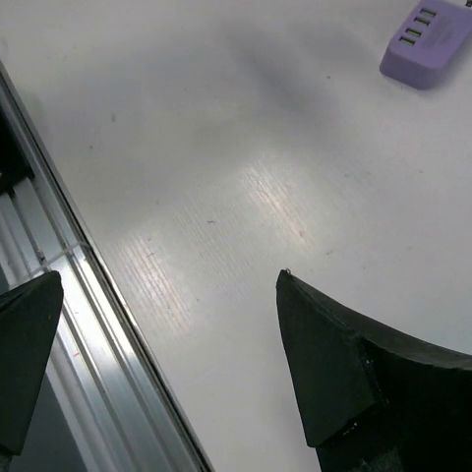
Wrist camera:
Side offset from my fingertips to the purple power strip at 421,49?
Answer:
206 millimeters right or so.
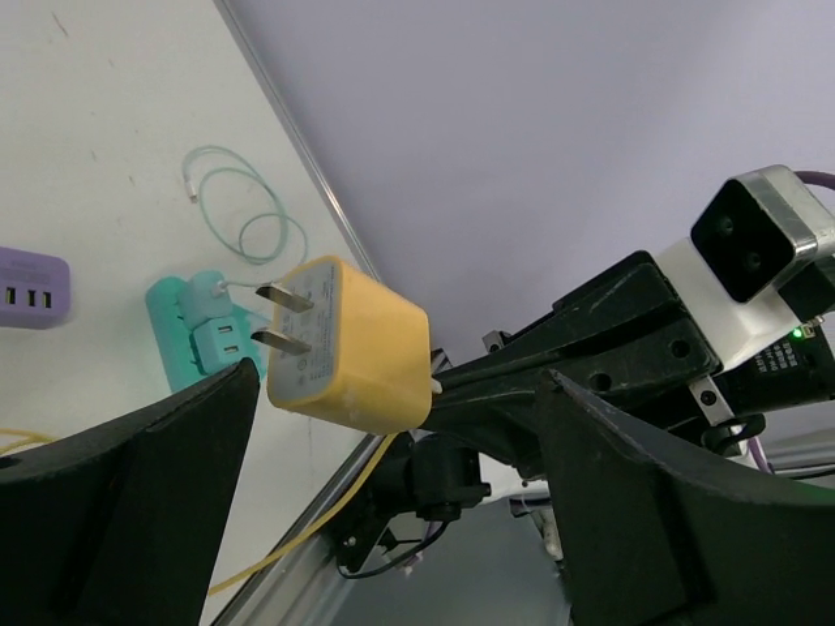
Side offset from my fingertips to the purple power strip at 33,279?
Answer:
275 millimeters left or so.
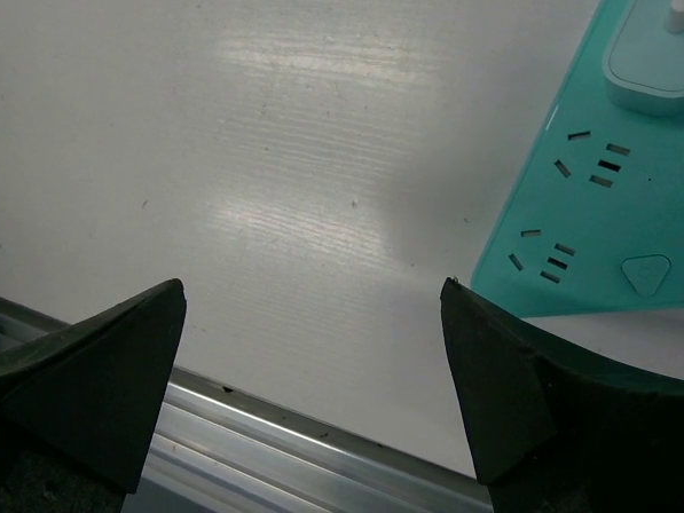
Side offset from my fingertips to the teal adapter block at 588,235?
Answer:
107 millimeters right or so.
